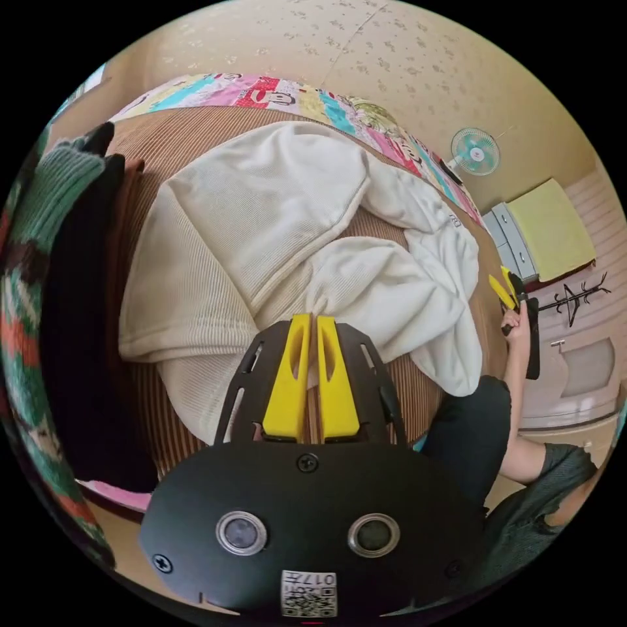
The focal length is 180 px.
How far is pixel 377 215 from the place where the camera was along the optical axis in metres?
0.32

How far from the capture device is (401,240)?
1.118ft

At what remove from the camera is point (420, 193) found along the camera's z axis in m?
0.41

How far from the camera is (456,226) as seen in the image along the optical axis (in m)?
0.44

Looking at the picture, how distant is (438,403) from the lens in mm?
309

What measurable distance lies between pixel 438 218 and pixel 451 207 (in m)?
0.43

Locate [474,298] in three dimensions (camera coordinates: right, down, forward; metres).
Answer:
(0.513, -0.066, 0.464)

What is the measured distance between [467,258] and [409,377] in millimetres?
423

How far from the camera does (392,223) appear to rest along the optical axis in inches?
13.32

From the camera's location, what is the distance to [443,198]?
0.60 m

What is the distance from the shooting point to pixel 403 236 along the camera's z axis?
35.2 cm

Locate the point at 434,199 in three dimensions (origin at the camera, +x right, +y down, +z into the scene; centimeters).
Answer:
(36.4, -37.0, 42.5)

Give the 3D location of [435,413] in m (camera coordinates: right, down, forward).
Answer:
(0.245, 0.195, 0.302)

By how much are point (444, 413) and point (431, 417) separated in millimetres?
28

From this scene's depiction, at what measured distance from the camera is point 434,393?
0.31 metres
